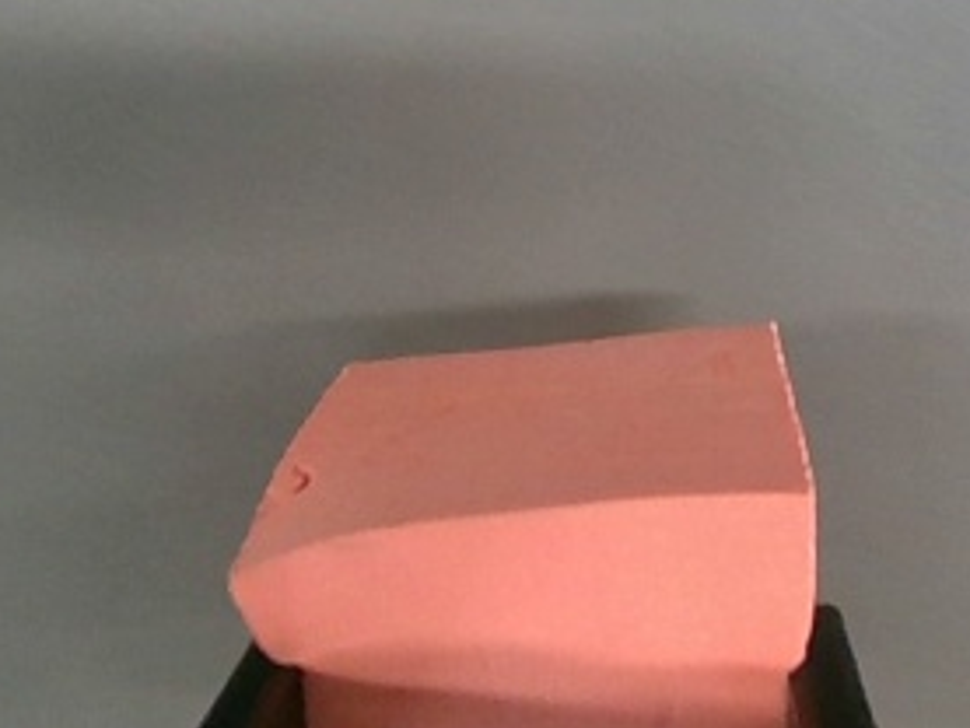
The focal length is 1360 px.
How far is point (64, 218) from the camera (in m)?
0.23
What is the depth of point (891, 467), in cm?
23.8
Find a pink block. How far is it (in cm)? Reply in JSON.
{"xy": [530, 565], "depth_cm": 13.8}
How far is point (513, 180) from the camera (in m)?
0.23
